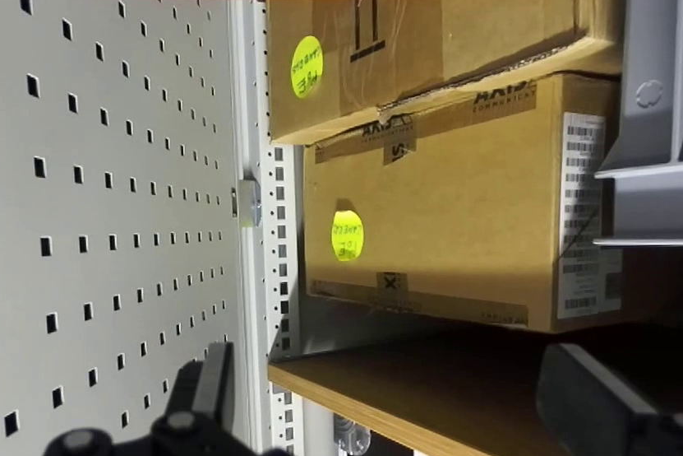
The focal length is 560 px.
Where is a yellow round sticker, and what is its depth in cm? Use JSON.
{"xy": [305, 72], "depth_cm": 61.4}
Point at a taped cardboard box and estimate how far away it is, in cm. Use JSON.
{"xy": [375, 58], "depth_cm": 51.2}
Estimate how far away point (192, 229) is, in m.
0.515
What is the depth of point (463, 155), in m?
0.488
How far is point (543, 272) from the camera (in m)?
0.426
